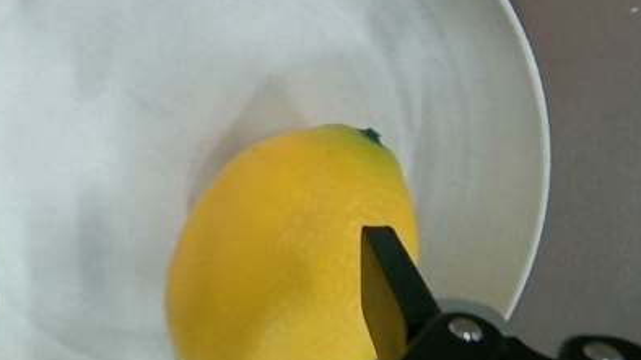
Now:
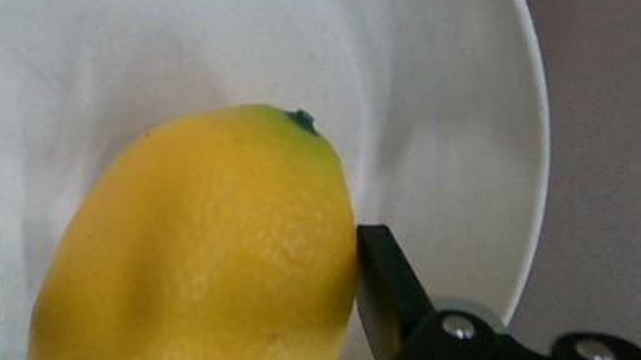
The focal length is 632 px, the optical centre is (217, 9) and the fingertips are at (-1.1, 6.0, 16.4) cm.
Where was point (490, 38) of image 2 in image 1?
[501, 69]
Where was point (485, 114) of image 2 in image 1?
[498, 128]
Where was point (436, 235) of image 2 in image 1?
[461, 224]
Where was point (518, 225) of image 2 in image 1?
[527, 216]
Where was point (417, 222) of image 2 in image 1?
[445, 214]
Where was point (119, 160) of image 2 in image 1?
[227, 170]
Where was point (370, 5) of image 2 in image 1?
[404, 44]
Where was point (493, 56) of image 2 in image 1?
[504, 83]
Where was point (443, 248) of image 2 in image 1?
[467, 235]
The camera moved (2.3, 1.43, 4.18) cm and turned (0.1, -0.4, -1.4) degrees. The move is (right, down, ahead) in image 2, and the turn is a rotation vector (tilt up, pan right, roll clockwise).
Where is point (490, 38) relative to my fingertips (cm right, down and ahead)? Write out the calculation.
In image 1: (501, 69)
Lens distortion: small
With the camera's turn undone = (501, 69) rotated by (-0.1, 0.4, 1.4) degrees = (505, 77)
Shift in y = 77 − 38 = 39 px
Pixels from centre = 77 − 9 = 68 px
Depth = (focal length × move down − pixels from centre × move ahead) / shift = (632 × 1.43 − 68 × 4.18) / 39 = (903.76 − 284.24) / 39 = 619.52 / 39 = 15.9 cm
Right of the camera = (x − centre x) × depth / focal length = (490 − 217) × 15.9 / 632 = 6.9 cm
Down from the camera = (y − centre y) × depth / focal length = (38 − 9) × 15.9 / 632 = 0.7 cm
From the fingertips = (right, down, depth) − fingertips = (6.9, 0.7, 15.9) − (-1.1, 6.0, 16.4) = (8.0, -5.3, -0.5) cm
Would the fingertips close on that exact spot? no
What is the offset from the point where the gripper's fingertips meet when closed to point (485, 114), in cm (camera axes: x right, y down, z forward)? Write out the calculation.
In image 1: (498, 128)
Lens distortion: small
With the camera's turn undone = (498, 128) rotated by (-0.1, 0.4, 1.4) degrees = (500, 136)
Shift in y = 136 − 114 = 22 px
Pixels from centre = 136 − 9 = 127 px
Depth = (focal length × move down − pixels from centre × move ahead) / shift = (632 × 1.43 − 127 × 4.18) / 22 = (903.76 − 530.86) / 22 = 372.9 / 22 = 16.9 cm
Right of the camera = (x − centre x) × depth / focal length = (485 − 217) × 16.9 / 632 = 7.2 cm
Down from the camera = (y − centre y) × depth / focal length = (114 − 9) × 16.9 / 632 = 2.8 cm
From the fingertips = (right, down, depth) − fingertips = (7.2, 2.8, 16.9) − (-1.1, 6.0, 16.4) = (8.3, -3.2, 0.5) cm
Would the fingertips close on that exact spot? no
